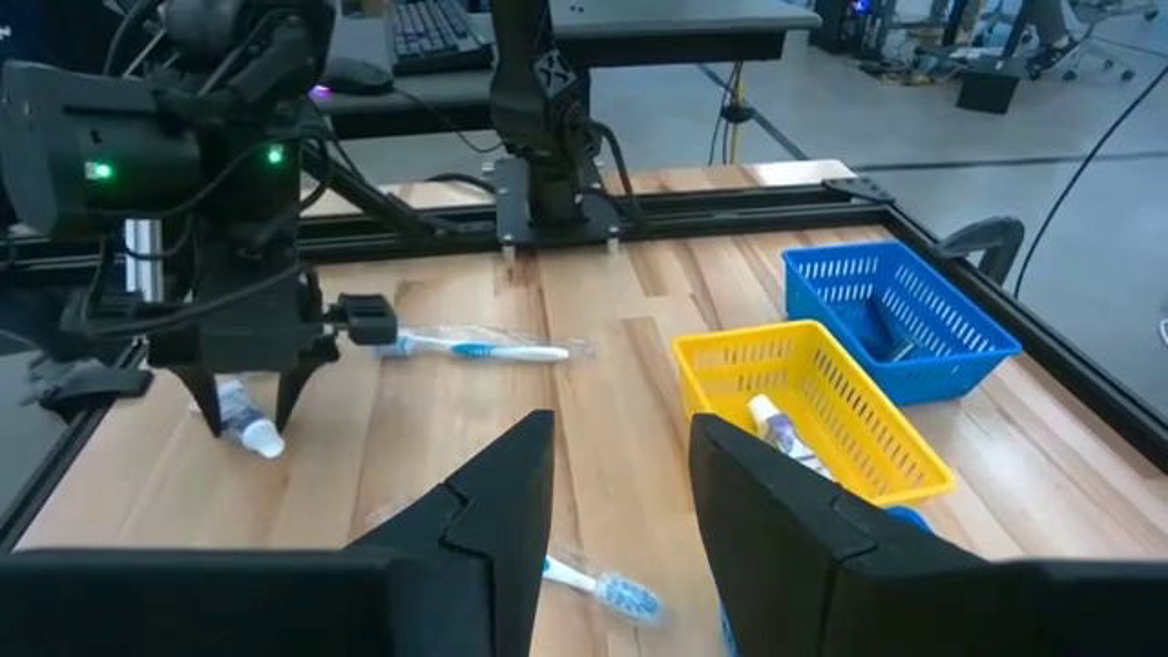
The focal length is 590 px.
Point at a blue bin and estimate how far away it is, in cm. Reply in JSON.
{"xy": [922, 338], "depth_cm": 48.1}
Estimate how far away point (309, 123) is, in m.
0.342
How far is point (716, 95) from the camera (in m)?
3.530
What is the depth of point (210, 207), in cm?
31.1
